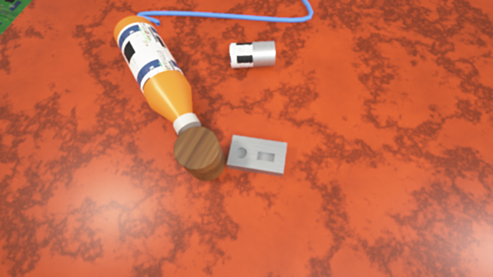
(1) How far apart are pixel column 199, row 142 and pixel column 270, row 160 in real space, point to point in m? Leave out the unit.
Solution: 0.090
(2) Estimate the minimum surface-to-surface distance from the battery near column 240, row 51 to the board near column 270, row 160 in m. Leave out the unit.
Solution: 0.105
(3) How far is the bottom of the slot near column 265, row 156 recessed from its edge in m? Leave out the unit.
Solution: 0.007
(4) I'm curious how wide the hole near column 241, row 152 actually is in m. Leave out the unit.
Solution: 0.014
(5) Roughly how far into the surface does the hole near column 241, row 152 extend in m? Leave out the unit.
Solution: 0.006
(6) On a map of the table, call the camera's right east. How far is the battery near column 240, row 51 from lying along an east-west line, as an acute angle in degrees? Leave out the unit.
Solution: 2
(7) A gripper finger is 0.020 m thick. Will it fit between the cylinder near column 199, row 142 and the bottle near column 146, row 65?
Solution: no
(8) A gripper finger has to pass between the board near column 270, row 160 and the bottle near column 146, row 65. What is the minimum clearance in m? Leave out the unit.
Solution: 0.041
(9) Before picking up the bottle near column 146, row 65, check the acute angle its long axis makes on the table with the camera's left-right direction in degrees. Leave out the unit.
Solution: 59
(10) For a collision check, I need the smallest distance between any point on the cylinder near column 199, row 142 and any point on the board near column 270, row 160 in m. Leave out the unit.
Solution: 0.004
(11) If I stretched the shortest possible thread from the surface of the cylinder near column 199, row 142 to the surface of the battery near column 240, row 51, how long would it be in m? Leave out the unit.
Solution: 0.114
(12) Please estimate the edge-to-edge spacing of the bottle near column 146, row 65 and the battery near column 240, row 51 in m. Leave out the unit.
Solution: 0.064
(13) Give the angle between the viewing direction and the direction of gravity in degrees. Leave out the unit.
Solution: 22
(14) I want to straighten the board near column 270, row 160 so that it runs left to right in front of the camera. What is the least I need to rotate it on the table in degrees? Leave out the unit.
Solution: 10
